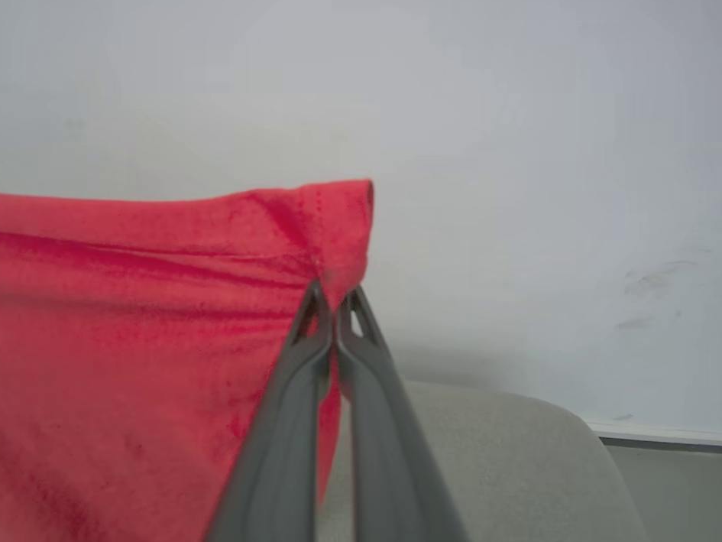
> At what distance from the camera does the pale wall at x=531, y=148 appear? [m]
The depth is 0.41 m.
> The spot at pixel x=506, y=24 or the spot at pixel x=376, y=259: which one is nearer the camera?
That would be the spot at pixel x=506, y=24.
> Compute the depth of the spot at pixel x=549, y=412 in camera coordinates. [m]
Its depth is about 0.49 m.
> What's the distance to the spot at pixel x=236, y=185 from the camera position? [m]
I'd estimate 0.44 m.
